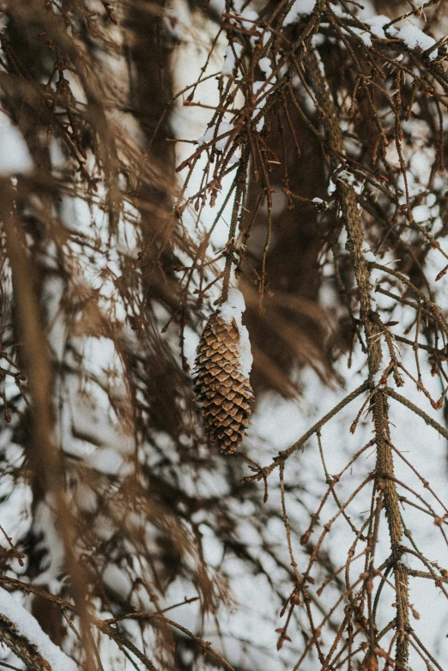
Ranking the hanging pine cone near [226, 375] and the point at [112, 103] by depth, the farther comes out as the point at [112, 103].
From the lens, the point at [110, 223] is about seventy-eight centimetres away.
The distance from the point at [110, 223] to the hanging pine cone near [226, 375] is twenty-six centimetres.
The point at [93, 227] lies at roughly seventy-nine centimetres from the camera.
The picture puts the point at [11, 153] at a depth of seventy-two centimetres.
